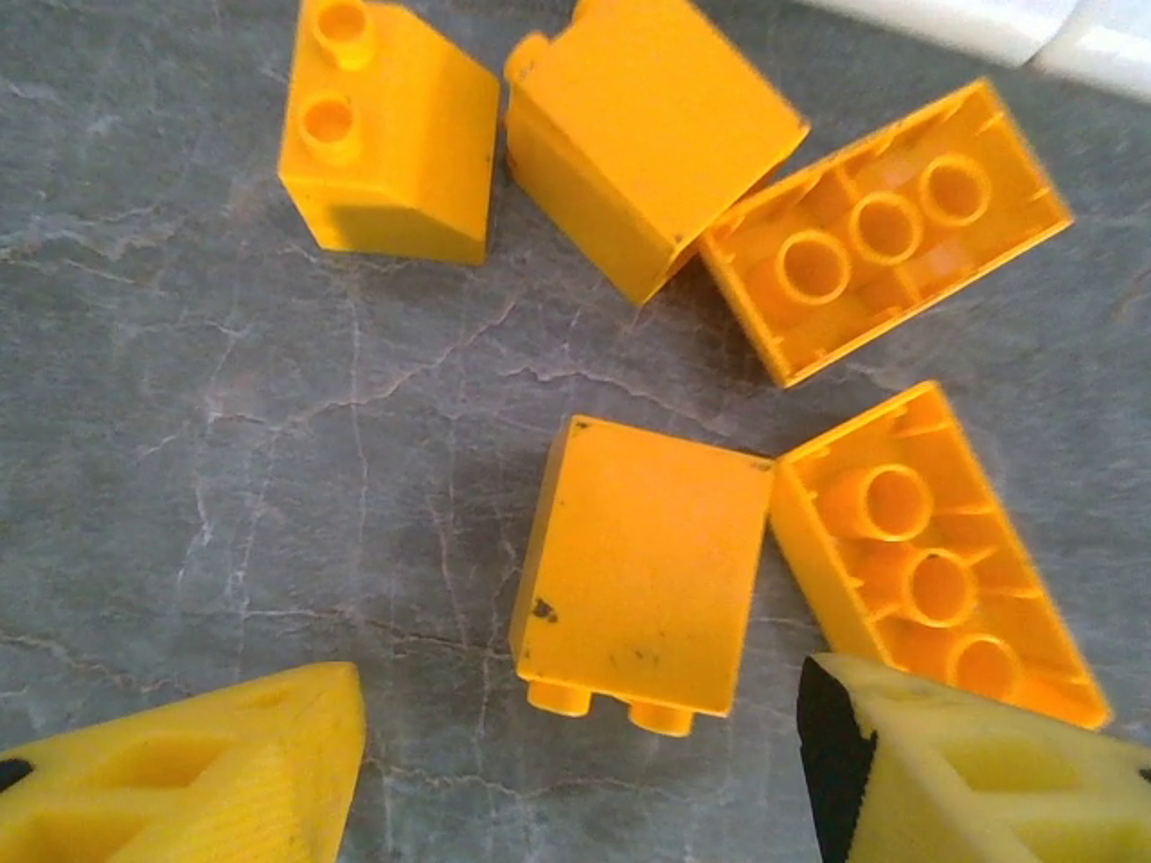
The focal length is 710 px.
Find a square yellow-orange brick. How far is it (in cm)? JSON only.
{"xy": [641, 565], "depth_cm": 10.3}
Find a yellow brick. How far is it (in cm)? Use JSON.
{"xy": [389, 117], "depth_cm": 10.9}
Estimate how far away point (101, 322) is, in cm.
12.8
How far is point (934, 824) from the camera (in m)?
0.059
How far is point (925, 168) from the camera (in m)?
0.129
